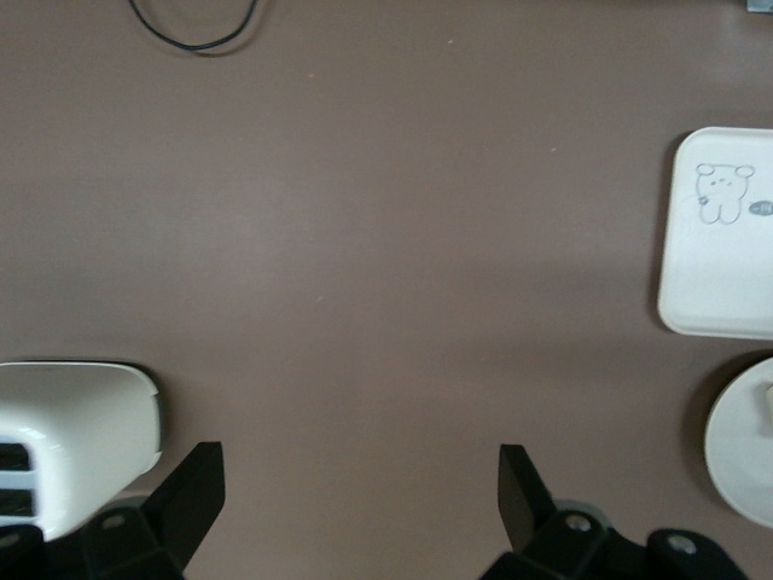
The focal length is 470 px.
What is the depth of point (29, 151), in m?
0.531
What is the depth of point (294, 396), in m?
0.543
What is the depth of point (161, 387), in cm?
54.9
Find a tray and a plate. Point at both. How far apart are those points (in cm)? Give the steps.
Tray: pixel (725, 266), depth ≈ 50.6 cm
Plate: pixel (743, 465), depth ≈ 51.8 cm
Difference in the image plane ≈ 22.4 cm
Depth difference = 51.8 − 50.6 = 1.2 cm
Total distance = √(difference in the image plane² + depth difference²) = √(22.4² + 1.2²) = 22.4 cm
